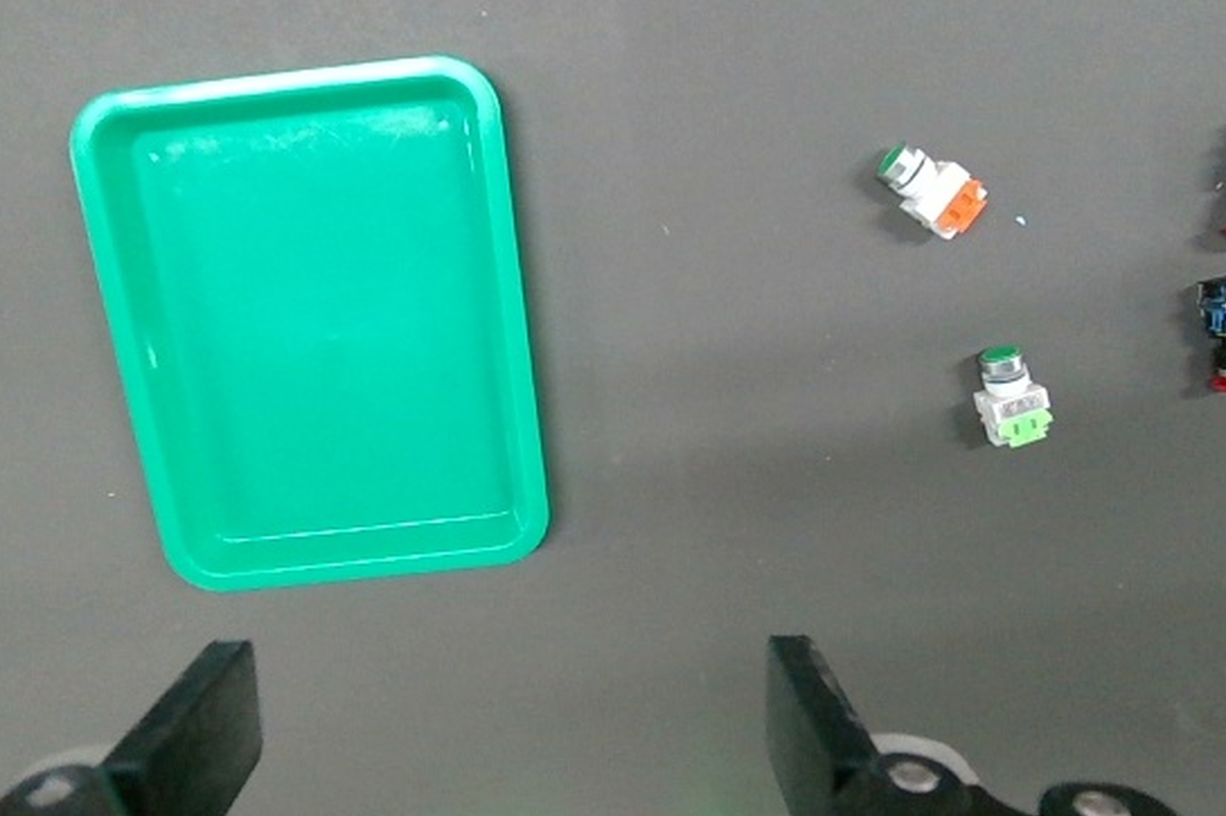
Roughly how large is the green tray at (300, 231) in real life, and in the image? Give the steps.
Real span ≈ 33.1 cm
Edges: (279, 75), (339, 578)
Apparent span = sqrt((339 - 279)^2 + (578 - 75)^2) = 507 px
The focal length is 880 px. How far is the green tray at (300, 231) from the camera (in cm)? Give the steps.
Depth = focal length * real span / apparent span = 880 * 33.1 / 507 = 57.5 cm
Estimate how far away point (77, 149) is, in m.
0.526
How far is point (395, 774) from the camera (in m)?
0.670
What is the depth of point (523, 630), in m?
0.641
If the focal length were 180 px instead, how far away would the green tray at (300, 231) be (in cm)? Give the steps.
Depth = focal length * real span / apparent span = 180 * 33.1 / 507 = 11.8 cm
